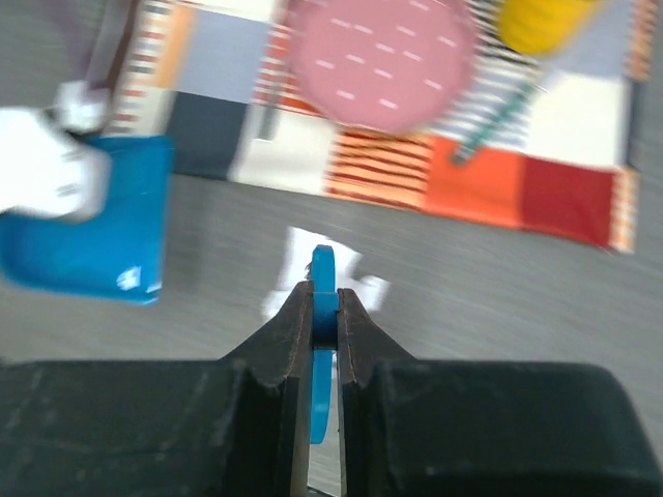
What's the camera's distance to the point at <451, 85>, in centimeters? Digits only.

40.2

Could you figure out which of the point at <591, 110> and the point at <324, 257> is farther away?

point at <591, 110>

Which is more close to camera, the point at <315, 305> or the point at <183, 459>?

point at <183, 459>

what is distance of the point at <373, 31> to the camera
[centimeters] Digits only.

41.8

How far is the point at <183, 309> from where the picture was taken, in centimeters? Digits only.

38.4

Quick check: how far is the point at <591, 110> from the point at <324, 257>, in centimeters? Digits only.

39.2

